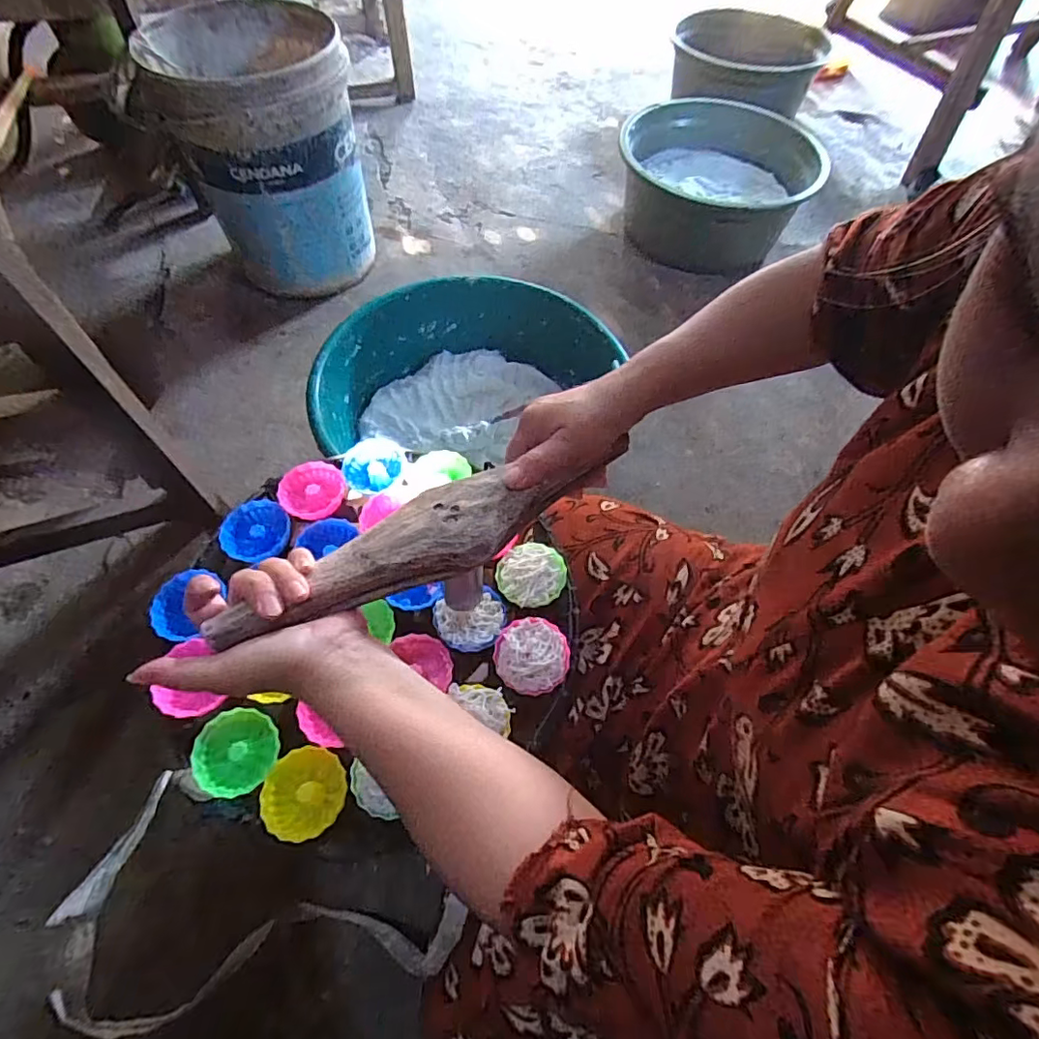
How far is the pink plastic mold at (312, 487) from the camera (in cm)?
54.3
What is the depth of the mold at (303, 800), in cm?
41.1
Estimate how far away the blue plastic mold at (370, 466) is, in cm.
56.1
